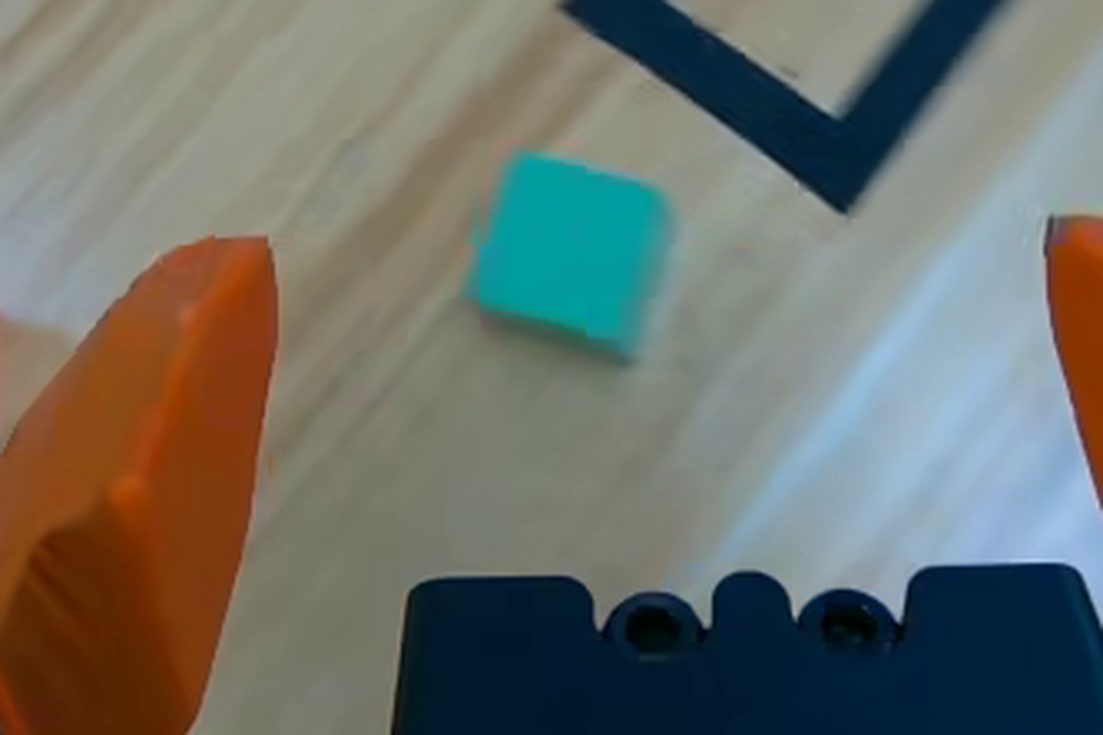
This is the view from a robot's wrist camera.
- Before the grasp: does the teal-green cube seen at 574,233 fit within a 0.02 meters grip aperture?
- no
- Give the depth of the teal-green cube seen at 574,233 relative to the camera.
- The depth is 12.5 inches.
